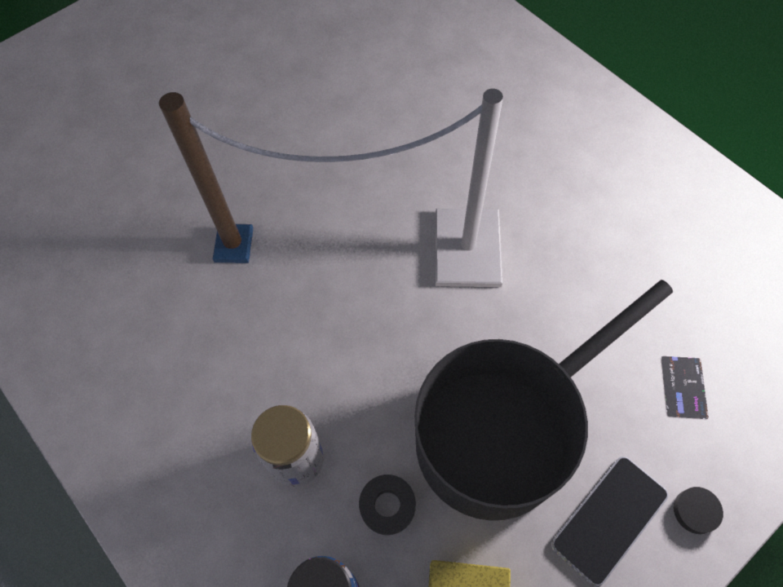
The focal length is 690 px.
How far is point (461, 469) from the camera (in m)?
0.887
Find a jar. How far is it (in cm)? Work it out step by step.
Pixel: (287, 445)
Edge pixels: (259, 459), (315, 432)
Size in the image = sqrt((315 - 259)^2 + (459 - 432)^2) = 62 px
Actual size ≈ 6.8 cm
Distance = focal length * actual size / size in the image = 690 * 6.8 / 62 = 75.7 cm
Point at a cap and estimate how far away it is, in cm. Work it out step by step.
Pixel: (698, 510)
Edge pixels: (674, 510), (723, 510)
Size in the image = 723 - 674 = 49 px
Actual size ≈ 6.0 cm
Distance = focal length * actual size / size in the image = 690 * 6.0 / 49 = 84.5 cm
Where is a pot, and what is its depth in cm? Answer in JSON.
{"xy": [509, 419], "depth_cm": 91.5}
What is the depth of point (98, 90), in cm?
118.2
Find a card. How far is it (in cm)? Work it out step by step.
Pixel: (684, 387)
Edge pixels: (681, 357), (688, 417)
Size in the image = sqrt((688 - 681)^2 + (417 - 357)^2) = 60 px
Actual size ≈ 8.3 cm
Distance = focal length * actual size / size in the image = 690 * 8.3 / 60 = 95.5 cm
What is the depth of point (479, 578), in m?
0.803
